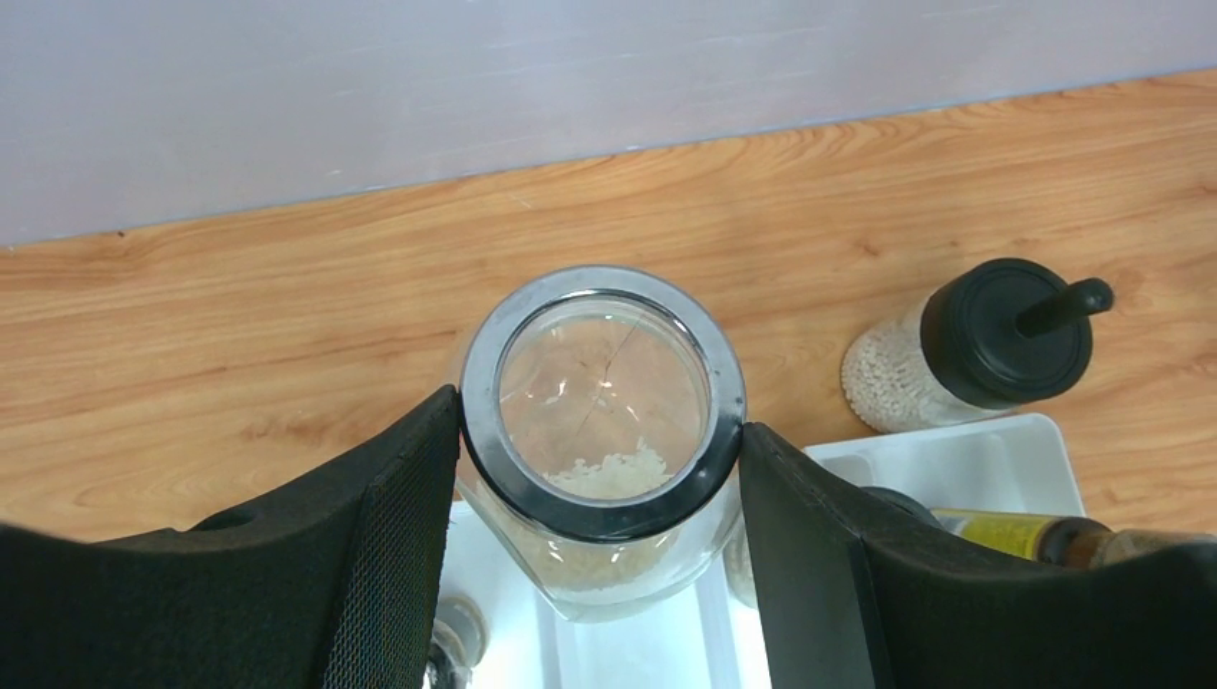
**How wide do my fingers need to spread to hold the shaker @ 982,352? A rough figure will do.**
Something like 59 mm.

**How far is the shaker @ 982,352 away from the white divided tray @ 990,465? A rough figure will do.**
The distance is about 133 mm.

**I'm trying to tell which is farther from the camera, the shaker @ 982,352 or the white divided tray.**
the white divided tray

